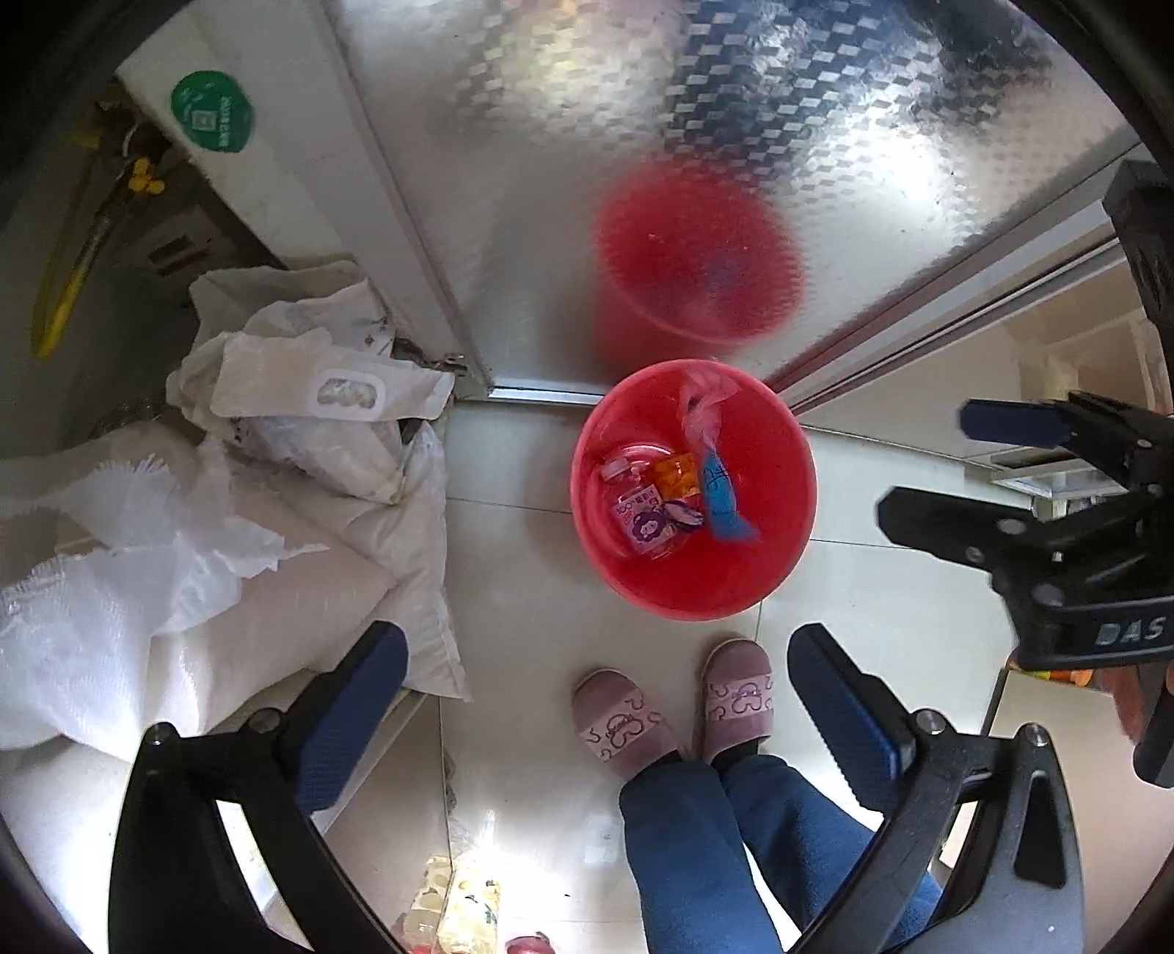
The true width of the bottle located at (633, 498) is 5.2 centimeters.
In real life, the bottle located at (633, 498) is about 10.9 centimeters long.
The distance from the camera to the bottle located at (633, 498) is 44.7 centimeters.
